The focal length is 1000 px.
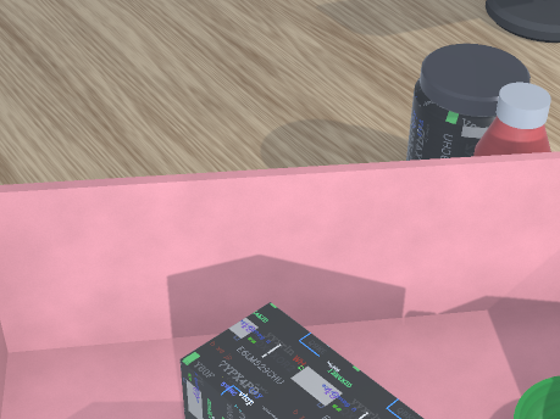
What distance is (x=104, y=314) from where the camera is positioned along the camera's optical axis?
0.587 metres

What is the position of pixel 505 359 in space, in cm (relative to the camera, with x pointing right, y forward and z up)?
(13.6, 59.2, -9.1)

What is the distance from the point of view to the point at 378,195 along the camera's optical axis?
55.5 centimetres

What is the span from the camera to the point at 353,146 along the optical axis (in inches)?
30.24

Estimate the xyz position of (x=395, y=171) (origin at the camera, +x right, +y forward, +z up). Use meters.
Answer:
(0.063, 0.546, 0.021)

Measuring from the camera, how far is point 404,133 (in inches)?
30.83

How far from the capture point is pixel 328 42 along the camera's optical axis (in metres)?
0.893

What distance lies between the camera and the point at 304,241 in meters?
0.570

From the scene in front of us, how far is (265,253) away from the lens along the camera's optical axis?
1.878 ft

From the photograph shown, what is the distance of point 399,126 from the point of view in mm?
791

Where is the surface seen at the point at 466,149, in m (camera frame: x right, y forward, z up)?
(0.124, 0.659, 0.040)

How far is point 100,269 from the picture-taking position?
0.565 meters
